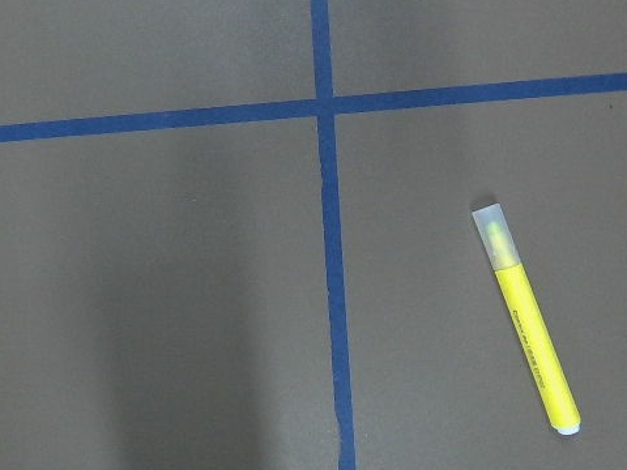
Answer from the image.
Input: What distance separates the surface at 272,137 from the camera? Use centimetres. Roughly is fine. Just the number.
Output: 35
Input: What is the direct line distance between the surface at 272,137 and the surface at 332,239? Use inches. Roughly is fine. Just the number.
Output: 3
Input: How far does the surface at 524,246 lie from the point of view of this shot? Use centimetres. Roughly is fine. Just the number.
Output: 35
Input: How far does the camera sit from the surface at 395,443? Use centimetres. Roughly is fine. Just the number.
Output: 35
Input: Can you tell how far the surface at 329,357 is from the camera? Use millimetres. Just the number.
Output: 353
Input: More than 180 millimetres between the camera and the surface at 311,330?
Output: yes
